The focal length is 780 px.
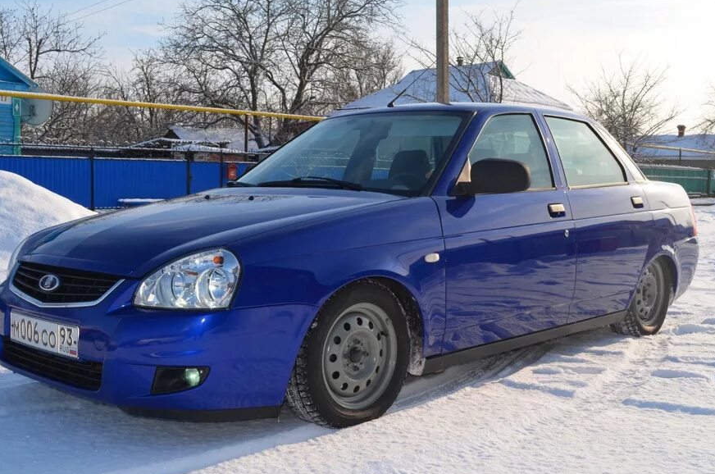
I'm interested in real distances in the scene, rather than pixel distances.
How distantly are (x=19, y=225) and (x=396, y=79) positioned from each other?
34032mm

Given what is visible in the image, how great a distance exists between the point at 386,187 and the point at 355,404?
1.11m

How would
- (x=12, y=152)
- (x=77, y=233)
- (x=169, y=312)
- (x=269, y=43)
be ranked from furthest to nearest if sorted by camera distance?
(x=269, y=43) > (x=12, y=152) > (x=77, y=233) > (x=169, y=312)

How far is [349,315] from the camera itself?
11.0 ft

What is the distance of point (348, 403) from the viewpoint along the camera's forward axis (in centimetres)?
342

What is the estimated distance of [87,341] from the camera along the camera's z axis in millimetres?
3007

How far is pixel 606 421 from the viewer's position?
3.55m

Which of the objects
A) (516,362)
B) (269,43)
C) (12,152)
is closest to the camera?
(516,362)

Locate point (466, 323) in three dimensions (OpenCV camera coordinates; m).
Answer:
(0.54, 0.42, 3.85)

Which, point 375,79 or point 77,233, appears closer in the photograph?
point 77,233

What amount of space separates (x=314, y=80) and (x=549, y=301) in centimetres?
3080

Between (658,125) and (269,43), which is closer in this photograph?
(658,125)

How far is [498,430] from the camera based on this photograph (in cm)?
341

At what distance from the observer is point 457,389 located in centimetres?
408

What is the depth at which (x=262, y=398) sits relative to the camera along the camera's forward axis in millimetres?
3081

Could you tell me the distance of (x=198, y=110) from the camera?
14608 mm

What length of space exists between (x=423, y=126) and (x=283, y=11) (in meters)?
31.6

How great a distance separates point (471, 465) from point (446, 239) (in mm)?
1119

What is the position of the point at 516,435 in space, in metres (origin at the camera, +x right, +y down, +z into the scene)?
(0.68, 0.84, 3.35)

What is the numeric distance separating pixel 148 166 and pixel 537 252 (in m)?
12.5

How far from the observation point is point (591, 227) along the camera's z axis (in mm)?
4616

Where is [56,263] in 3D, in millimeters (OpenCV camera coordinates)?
(-1262, 112, 3285)
